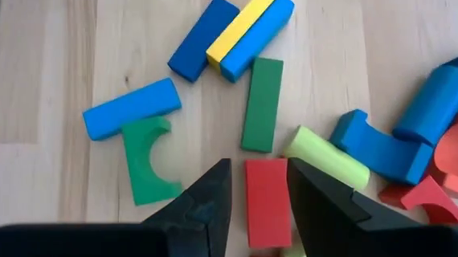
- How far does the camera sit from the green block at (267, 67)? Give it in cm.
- Roughly 20.7 cm.
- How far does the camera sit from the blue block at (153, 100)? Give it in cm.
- Roughly 20.5 cm.
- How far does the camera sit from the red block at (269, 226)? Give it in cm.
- Roughly 17.7 cm.
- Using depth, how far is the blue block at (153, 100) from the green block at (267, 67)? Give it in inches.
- Roughly 3.7 in.
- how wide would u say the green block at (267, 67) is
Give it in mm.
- Roughly 22 mm.
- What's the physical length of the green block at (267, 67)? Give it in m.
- Roughly 0.073 m.
